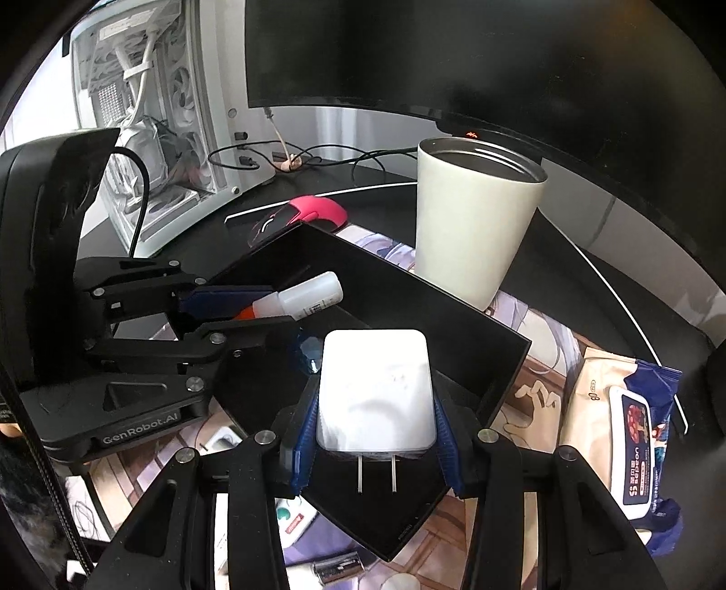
Question: Determine whether the point at <394, 317> is positioned farther from the camera than the point at <386, 494>. (yes/no)
Answer: yes

Question: is the point at <482, 160> further away than 100 mm from cam
(yes/no)
Answer: yes

Question: I'm wondering how far the point at <524, 426> is from the point at <294, 101>. I need it in mm. Leave out the unit.
Answer: 384

Question: Say how far the point at <272, 293> is from the point at <394, 317>. I need it in mm. Leave out the unit.
Answer: 79

Question: depth check: the point at <294, 101> vs the point at <524, 426>, which is farther
Answer: point at <294, 101>

